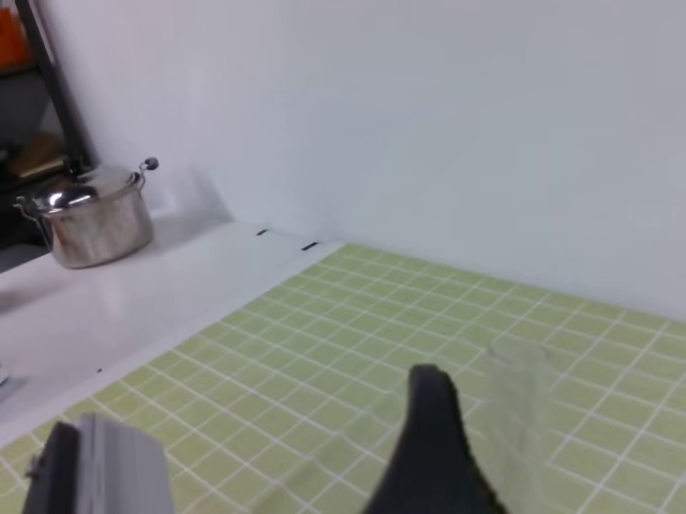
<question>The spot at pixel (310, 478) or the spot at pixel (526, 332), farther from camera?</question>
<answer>The spot at pixel (526, 332).</answer>
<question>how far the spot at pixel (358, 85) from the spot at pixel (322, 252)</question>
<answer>28.0 cm.</answer>
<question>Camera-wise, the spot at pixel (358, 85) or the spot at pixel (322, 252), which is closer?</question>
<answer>The spot at pixel (358, 85).</answer>
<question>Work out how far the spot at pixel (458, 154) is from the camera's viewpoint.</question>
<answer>82.8 cm.</answer>
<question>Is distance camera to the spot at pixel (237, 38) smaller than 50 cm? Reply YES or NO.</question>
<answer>NO.</answer>
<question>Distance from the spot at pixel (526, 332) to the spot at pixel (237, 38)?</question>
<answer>65.0 cm.</answer>
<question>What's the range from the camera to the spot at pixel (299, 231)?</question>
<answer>115.7 cm.</answer>
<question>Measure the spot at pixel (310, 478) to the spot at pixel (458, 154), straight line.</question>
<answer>44.8 cm.</answer>
